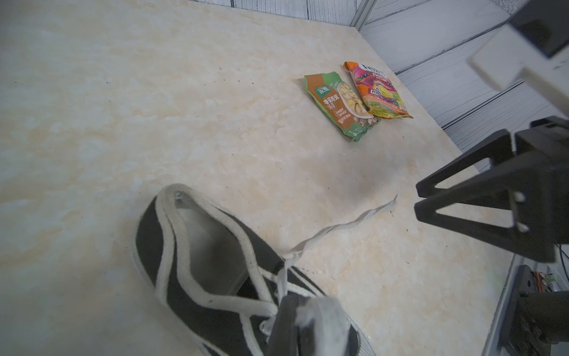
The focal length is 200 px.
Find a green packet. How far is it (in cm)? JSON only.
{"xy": [336, 99], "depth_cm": 37.4}
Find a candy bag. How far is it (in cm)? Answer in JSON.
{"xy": [380, 95], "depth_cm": 42.3}
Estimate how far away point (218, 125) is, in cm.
25.9
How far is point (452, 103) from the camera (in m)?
0.558
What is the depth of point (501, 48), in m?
0.118
